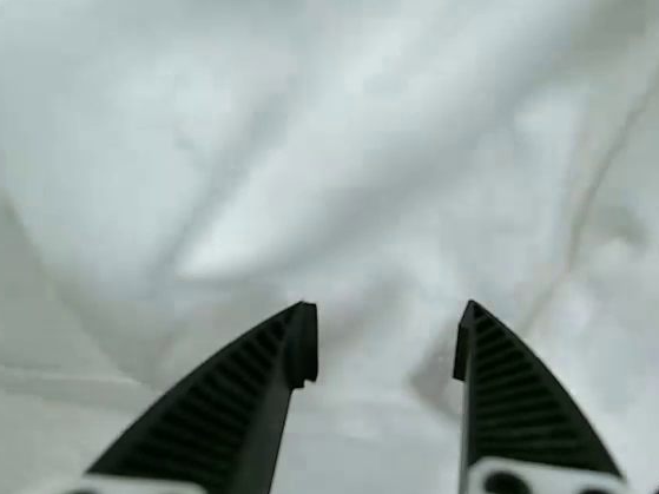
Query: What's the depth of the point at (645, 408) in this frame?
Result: 6.4 inches.
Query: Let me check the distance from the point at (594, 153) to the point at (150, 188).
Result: 4.8 inches.
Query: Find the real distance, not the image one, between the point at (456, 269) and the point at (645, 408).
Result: 3.0 inches.
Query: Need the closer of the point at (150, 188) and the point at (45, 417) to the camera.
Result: The point at (150, 188).
